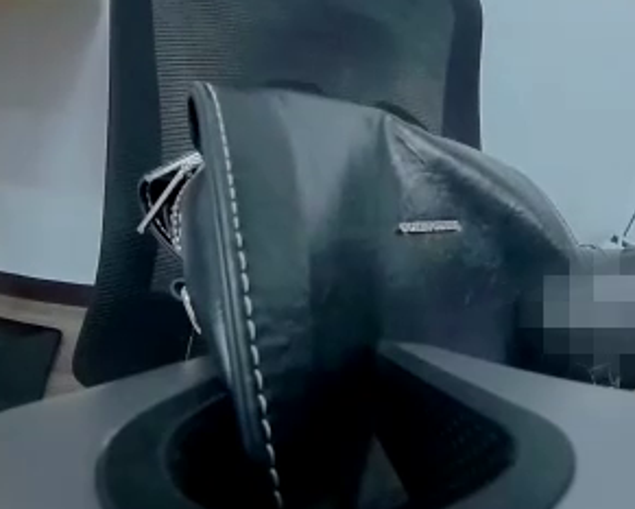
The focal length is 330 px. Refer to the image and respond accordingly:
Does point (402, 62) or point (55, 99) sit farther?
point (55, 99)

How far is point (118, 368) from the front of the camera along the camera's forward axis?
0.249m

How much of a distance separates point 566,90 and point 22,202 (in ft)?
4.302

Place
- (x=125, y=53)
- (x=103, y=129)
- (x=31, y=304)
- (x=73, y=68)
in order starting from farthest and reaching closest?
(x=31, y=304) > (x=103, y=129) > (x=73, y=68) > (x=125, y=53)

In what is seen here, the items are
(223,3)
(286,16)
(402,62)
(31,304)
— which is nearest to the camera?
(223,3)

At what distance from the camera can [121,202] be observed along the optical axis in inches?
8.44

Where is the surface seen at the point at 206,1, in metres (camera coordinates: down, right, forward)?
(-0.229, -0.106, 0.239)

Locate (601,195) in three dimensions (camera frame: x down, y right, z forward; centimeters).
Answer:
(-18.1, 106.9, 99.5)

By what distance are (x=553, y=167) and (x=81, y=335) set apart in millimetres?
1122

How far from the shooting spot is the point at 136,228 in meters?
0.225

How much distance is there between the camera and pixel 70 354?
64.1 cm

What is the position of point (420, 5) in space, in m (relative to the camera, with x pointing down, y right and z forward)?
(-0.342, 0.144, 0.364)

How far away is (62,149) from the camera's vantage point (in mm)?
491

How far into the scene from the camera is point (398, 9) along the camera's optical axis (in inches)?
13.62

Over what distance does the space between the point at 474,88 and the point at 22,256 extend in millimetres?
946

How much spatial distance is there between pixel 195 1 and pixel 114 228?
21.5cm

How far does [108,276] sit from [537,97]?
930mm

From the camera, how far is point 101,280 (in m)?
0.214

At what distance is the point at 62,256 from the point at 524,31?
1.149 metres

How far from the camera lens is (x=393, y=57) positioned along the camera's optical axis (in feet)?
1.128

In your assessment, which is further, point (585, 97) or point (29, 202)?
point (585, 97)

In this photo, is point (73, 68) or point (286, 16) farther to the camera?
point (73, 68)

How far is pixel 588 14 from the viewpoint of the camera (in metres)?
0.544
